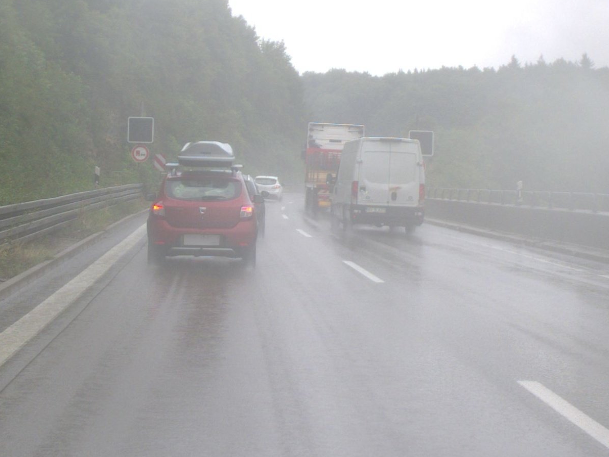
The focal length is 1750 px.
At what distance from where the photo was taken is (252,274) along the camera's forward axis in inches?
1034

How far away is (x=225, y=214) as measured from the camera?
26.2m

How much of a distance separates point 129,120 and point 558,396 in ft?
207

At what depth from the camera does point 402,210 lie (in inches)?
1783

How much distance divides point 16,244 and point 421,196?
79.5 feet

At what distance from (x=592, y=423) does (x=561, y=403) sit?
93cm

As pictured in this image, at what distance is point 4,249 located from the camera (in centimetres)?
2207

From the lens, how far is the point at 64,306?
1875 centimetres

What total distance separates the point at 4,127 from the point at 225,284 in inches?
452

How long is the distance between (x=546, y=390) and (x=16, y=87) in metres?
28.2

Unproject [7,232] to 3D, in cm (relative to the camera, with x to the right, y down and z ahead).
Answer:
(-419, 6, 2468)

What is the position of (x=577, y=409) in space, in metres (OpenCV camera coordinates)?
(1.78, 1.18, 11.48)

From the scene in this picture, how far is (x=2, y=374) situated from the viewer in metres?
12.5

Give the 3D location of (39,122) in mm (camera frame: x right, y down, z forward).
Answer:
(-6468, -2569, 42519)

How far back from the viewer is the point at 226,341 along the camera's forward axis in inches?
1032

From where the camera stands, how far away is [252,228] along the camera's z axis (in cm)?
2629

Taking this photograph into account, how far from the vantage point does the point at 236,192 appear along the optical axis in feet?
86.7

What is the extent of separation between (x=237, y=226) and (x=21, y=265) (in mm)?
5696
